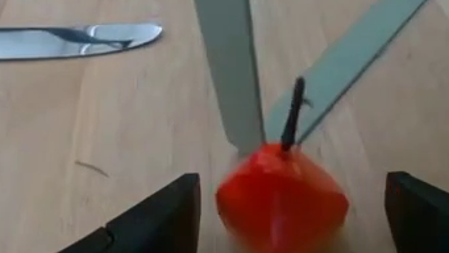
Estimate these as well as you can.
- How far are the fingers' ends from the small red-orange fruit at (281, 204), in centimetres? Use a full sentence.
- Right now, the small red-orange fruit at (281, 204) is 2.0 cm from the gripper tips.
